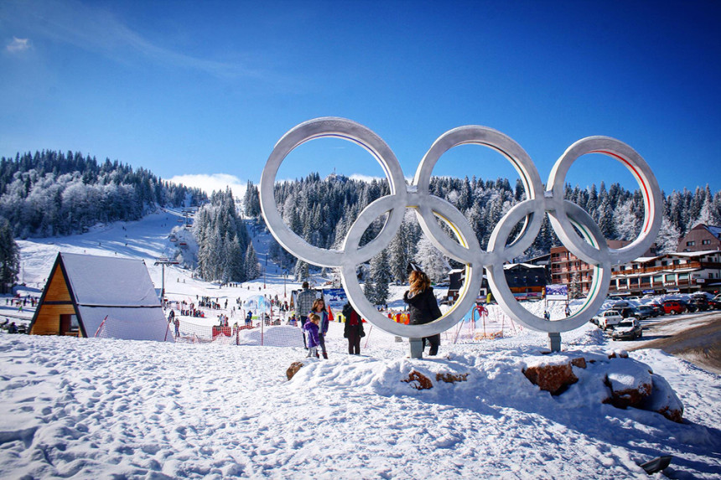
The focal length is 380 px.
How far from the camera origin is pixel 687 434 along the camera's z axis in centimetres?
721

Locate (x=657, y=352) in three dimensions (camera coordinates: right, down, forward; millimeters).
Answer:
(10840, 4097, 13836)

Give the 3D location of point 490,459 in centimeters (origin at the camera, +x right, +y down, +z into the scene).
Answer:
(175, 295, 510)

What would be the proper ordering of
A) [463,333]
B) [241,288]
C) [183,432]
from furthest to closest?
[241,288]
[463,333]
[183,432]

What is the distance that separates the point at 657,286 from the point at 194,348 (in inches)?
2345

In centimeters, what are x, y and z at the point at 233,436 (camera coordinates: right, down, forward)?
(-164, 255, 490)

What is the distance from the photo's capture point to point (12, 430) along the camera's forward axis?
413cm

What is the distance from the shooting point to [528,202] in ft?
33.0

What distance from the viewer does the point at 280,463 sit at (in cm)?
434

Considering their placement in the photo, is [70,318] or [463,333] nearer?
[70,318]

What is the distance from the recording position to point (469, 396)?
7.32 m

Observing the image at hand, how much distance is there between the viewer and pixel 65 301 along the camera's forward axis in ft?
56.9

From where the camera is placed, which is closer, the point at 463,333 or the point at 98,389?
the point at 98,389

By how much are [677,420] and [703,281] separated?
53256 mm

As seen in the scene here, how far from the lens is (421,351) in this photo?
8.73 metres

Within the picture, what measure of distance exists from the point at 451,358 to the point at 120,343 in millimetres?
10116

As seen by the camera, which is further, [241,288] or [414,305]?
[241,288]

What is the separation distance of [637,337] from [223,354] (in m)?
22.4

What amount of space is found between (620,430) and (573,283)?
56.1 metres

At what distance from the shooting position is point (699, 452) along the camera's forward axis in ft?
22.1

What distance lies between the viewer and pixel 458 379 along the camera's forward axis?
24.9ft

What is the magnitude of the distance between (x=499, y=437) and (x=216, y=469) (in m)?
4.10

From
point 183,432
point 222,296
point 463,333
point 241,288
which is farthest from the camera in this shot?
point 241,288
